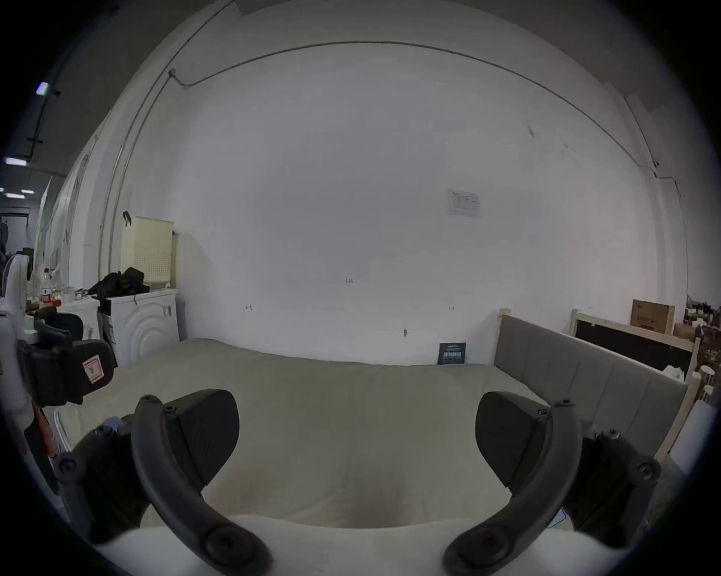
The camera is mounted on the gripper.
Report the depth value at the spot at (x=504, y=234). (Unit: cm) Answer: About 115.8cm from the camera.
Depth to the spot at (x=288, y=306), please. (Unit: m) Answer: I'd estimate 1.232m.
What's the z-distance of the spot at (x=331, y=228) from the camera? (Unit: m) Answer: I'd estimate 1.196m.
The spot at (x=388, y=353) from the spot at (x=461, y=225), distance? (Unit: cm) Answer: 88.9cm
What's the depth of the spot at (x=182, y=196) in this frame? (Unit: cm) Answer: That's 122.4cm.
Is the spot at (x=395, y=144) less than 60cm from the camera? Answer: no
